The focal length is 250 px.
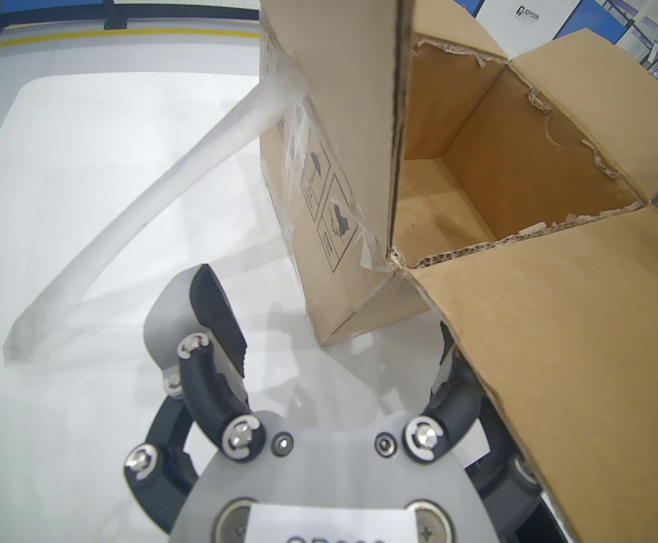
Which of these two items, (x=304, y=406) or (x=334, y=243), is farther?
(x=304, y=406)

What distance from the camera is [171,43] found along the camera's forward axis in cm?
142.4

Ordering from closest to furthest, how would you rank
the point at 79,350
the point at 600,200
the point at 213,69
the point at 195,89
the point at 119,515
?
1. the point at 119,515
2. the point at 79,350
3. the point at 600,200
4. the point at 195,89
5. the point at 213,69

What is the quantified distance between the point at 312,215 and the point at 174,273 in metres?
0.159

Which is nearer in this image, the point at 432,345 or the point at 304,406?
the point at 304,406

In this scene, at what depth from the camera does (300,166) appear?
17.2 centimetres

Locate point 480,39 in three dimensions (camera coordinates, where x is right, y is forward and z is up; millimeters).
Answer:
(184, 285, 295)

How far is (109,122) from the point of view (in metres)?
0.290

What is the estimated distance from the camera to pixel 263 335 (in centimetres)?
22.9

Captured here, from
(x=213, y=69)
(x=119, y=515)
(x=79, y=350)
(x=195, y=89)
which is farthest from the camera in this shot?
(x=213, y=69)

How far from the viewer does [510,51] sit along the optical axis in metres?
2.458

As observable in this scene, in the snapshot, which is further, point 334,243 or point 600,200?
point 600,200

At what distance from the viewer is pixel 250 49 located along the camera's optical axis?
5.188 ft

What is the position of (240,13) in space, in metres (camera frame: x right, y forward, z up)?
(-0.673, 1.614, 1.840)

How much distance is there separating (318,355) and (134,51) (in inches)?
83.66

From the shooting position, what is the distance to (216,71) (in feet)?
4.619

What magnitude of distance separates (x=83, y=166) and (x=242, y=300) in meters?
0.244

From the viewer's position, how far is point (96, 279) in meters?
0.212

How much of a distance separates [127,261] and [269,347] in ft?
0.525

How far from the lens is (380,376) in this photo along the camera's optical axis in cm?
23.7

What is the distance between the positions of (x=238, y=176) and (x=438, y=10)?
32.4 cm

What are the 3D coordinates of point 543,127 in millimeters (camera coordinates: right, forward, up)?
(255, 281, 177)

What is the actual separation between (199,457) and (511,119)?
49.2 centimetres
